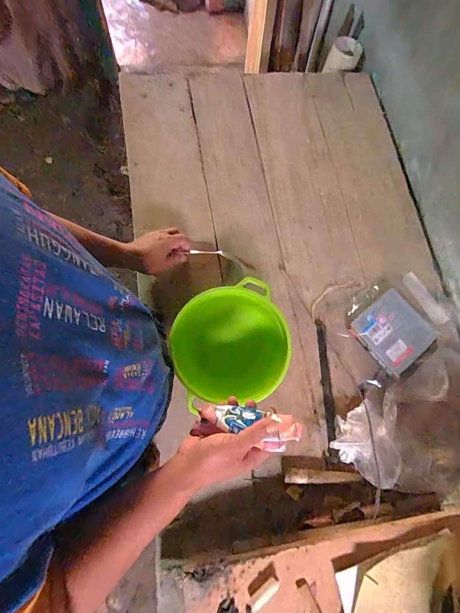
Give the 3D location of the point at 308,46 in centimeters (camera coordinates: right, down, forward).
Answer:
(33.9, -111.9, 136.7)

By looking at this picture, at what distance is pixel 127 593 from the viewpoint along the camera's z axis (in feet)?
3.804

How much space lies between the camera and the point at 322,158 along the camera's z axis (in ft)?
2.620

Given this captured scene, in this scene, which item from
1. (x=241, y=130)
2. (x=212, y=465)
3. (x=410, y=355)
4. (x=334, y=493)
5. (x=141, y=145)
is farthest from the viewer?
(x=241, y=130)

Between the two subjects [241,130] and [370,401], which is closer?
[370,401]

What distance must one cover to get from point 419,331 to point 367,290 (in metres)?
0.135

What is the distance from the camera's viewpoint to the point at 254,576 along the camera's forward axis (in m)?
0.491

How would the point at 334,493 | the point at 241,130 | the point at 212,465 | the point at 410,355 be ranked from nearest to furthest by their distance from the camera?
1. the point at 212,465
2. the point at 334,493
3. the point at 410,355
4. the point at 241,130

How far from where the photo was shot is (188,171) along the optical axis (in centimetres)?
74.7

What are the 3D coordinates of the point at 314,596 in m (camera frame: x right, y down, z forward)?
(0.130, 0.447, 0.488)

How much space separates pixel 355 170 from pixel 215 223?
38.7cm

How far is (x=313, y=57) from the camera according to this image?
1.406 m

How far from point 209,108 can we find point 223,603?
1023 millimetres

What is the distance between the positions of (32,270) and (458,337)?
789 millimetres

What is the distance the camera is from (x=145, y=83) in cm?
79.1

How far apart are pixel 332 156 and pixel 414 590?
34.70 inches

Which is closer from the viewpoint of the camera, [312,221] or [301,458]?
[301,458]

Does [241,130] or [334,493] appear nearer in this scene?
[334,493]

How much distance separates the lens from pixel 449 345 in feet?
2.217

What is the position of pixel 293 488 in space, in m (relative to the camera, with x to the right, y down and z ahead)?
(0.118, 0.340, 0.593)

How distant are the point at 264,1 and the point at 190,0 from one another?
1.500 feet

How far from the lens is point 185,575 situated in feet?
1.603

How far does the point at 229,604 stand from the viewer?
47.8 cm
